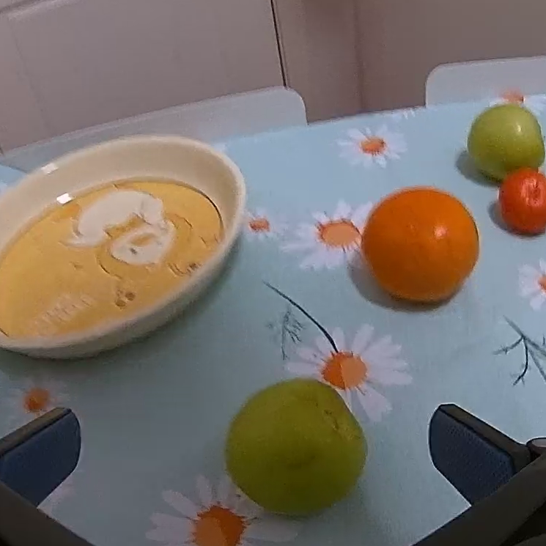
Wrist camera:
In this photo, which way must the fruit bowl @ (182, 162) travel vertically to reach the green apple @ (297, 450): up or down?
Down

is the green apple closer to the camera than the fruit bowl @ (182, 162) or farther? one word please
Closer

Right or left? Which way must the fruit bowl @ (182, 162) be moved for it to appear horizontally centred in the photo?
Right

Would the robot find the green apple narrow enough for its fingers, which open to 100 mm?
Yes

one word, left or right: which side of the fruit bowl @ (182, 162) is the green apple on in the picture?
Right

